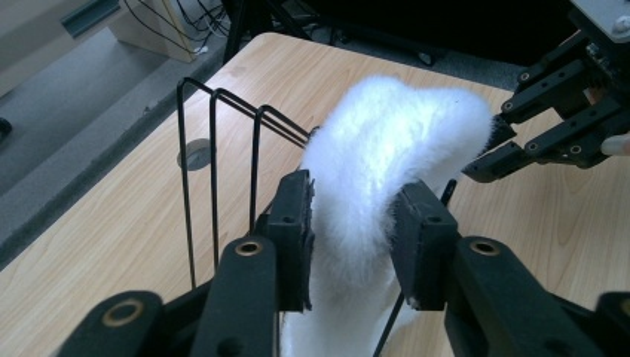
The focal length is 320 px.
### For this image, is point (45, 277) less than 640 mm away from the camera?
Yes.

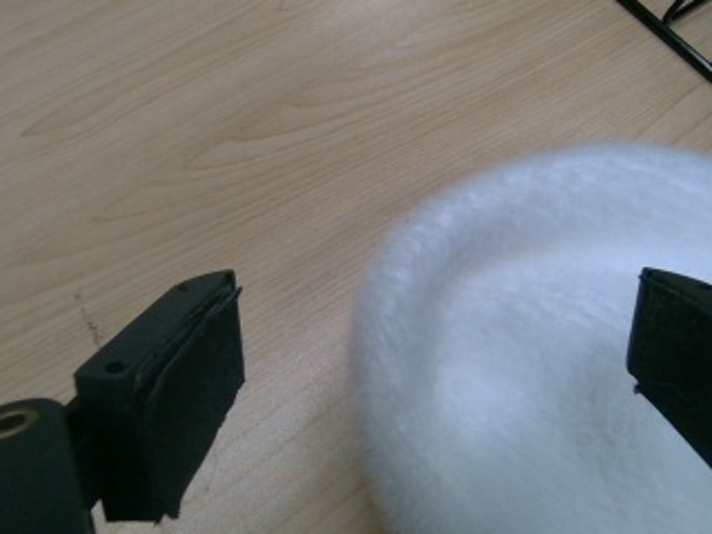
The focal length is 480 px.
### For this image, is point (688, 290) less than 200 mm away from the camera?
Yes.

